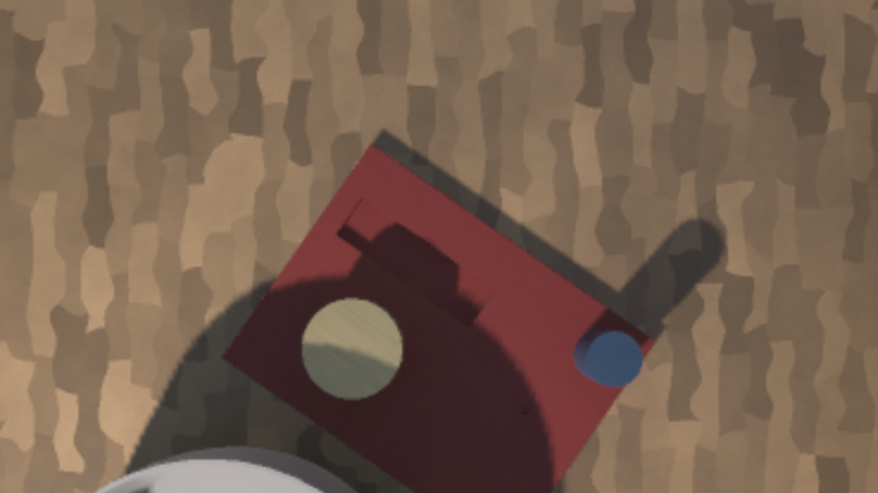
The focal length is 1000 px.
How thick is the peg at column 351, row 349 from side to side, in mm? 54 millimeters
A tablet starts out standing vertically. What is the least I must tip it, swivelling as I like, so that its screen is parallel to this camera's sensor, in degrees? 86°
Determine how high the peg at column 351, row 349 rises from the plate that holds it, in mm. 36 millimeters
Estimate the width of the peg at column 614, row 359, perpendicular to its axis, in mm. 29 millimeters
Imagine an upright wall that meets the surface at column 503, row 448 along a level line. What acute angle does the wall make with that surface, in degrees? 90°
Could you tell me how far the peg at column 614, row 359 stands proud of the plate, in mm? 50 millimeters
